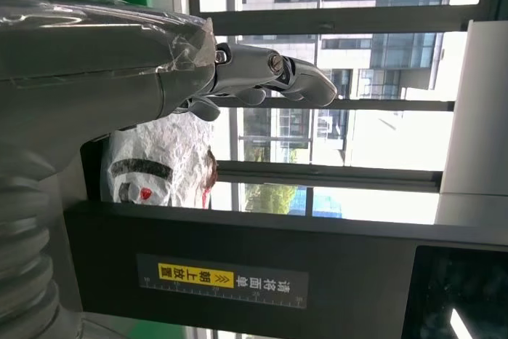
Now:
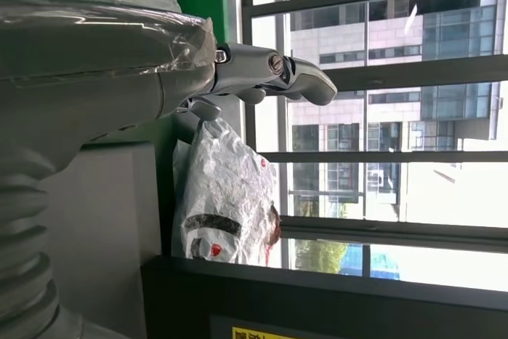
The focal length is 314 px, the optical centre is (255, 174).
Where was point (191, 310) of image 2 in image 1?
[118, 250]
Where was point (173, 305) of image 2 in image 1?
[100, 247]
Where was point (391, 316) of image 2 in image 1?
[297, 248]
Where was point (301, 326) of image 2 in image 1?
[220, 260]
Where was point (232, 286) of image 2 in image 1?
[156, 227]
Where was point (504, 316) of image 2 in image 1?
[387, 244]
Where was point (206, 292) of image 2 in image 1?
[132, 233]
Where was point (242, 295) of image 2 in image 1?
[165, 235]
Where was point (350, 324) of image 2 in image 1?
[263, 256]
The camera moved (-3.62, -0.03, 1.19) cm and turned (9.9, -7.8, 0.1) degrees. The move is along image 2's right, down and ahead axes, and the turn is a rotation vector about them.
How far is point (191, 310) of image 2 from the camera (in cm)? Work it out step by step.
Match in image 1: (118, 250)
Lens distortion: small
Without the rotation = (118, 250) rotated by (-9.9, 7.8, -0.1) degrees = (160, 305)
Parallax in x = 160 - 191 = -31 px
Pixels from centre = 160 - 255 = -95 px
Depth = (focal length * move right - pixels from centre * move ahead) / parallax = (314 * (-3.62) - (-95) * 1.19) / (-31) = (-1136.68 - (-113.05)) / (-31) = -1023.63 / (-31) = 33.0 cm
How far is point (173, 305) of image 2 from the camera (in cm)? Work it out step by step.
Match in image 1: (100, 247)
Lens distortion: small
Without the rotation = (100, 247) rotated by (-9.9, 7.8, -0.1) degrees = (143, 301)
Parallax in x = 143 - 173 = -30 px
Pixels from centre = 143 - 255 = -112 px
Depth = (focal length * move right - pixels from centre * move ahead) / parallax = (314 * (-3.62) - (-112) * 1.19) / (-30) = (-1136.68 - (-133.28)) / (-30) = -1003.4 / (-30) = 33.4 cm
